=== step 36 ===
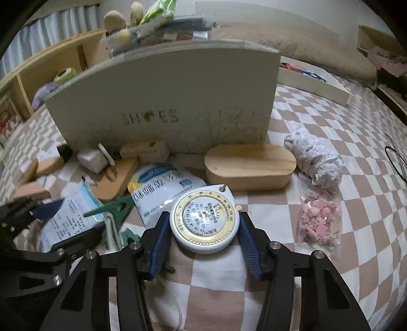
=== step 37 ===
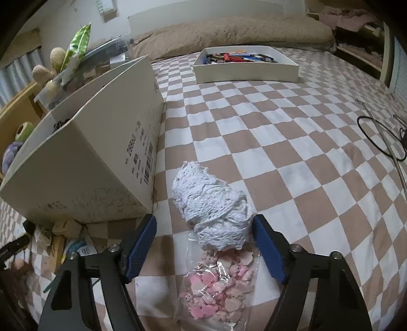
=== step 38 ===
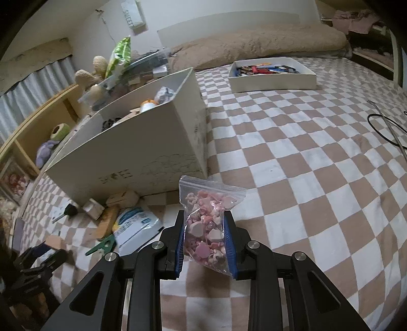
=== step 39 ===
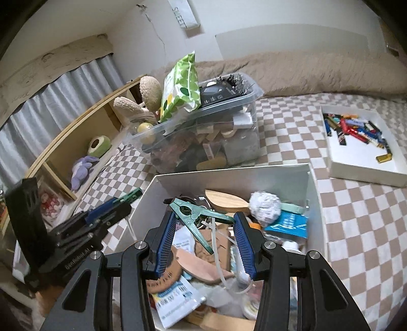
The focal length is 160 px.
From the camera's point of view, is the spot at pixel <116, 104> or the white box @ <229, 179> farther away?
The spot at pixel <116, 104>
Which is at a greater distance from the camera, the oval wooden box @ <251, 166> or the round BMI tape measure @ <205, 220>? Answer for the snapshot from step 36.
The oval wooden box
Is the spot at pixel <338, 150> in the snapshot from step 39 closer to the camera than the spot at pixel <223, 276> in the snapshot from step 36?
No
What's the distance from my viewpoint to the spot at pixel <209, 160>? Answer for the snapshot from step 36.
14.4 centimeters
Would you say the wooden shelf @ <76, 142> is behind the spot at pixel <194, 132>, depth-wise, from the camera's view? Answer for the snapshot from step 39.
Yes
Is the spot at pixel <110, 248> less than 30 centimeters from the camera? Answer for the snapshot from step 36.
Yes
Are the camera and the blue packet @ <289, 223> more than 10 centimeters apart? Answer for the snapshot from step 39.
Yes
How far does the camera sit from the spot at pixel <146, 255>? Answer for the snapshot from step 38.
6.6 centimeters
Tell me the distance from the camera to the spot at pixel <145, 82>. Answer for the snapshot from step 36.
11.4 centimeters
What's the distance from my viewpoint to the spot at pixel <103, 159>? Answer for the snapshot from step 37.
8.6 centimeters
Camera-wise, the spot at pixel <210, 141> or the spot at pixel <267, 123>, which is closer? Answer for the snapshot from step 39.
The spot at pixel <210, 141>
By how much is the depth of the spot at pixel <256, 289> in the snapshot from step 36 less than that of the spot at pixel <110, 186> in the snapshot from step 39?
48.8 centimeters
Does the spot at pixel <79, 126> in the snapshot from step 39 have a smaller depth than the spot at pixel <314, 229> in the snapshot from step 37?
No
